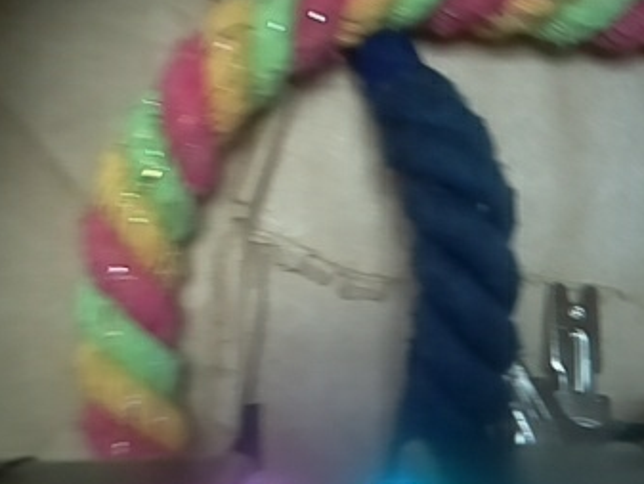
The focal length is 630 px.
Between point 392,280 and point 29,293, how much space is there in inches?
2.85

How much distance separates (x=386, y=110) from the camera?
11.5cm

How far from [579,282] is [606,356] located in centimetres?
1.5

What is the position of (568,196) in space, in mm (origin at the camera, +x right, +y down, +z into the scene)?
(47, -9, 121)

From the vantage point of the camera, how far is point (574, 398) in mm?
119

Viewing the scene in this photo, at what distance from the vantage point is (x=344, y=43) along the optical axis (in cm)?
11.4

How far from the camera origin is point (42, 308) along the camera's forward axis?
0.123 meters

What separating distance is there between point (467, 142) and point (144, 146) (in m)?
0.057

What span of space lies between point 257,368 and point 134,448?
27mm

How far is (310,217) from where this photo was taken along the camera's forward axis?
12.4 centimetres

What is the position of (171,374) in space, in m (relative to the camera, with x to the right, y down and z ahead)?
(-0.028, 0.025, 0.117)

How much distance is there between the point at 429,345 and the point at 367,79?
0.050m

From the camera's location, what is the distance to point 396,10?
11.3 cm

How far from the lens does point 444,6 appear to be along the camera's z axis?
0.376 feet

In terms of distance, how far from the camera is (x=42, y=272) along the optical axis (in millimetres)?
123

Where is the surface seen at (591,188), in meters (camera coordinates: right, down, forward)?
(0.051, -0.010, 0.121)

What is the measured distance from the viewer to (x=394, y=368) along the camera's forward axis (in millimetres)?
120
